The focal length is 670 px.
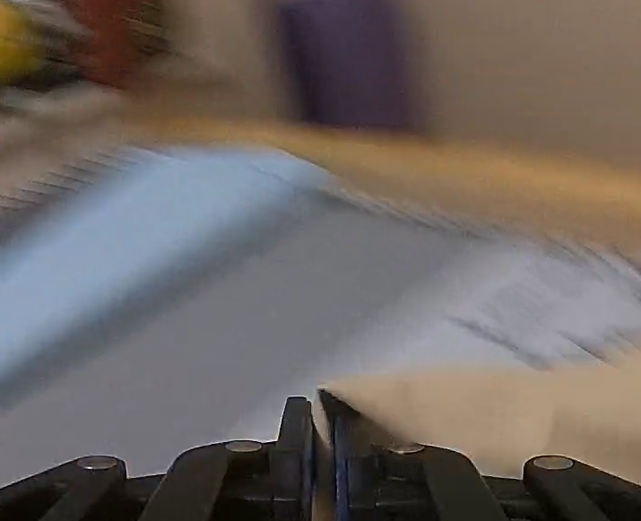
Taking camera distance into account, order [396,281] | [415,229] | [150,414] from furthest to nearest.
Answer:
[415,229]
[396,281]
[150,414]

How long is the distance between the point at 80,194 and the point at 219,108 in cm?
33.1

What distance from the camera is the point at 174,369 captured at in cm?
49.5

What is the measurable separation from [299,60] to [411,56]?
0.192 m

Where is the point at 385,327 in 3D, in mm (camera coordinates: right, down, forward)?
(48, 49, 490)

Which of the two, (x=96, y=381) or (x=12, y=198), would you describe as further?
(x=12, y=198)

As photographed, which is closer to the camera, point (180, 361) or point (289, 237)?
point (180, 361)

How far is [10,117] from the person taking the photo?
992mm

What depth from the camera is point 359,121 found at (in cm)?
101.5

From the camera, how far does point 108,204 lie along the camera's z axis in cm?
66.7

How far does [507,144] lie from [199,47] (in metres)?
0.564

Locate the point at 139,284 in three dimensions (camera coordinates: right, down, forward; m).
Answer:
(-0.163, 0.022, 0.590)

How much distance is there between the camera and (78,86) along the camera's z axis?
1.094m

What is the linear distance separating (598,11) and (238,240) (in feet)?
1.840

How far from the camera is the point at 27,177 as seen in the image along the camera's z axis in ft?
3.328

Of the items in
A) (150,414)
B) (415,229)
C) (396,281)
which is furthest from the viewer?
(415,229)

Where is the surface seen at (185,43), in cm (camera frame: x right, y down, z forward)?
(-24.2, -38.6, 113.8)

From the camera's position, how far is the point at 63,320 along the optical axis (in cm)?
54.4

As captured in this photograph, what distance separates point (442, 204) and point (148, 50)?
682 mm

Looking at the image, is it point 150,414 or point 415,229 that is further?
point 415,229

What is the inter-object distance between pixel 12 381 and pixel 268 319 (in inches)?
8.61

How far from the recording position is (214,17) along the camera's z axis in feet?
3.604

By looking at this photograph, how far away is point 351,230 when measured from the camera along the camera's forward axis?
0.664 metres
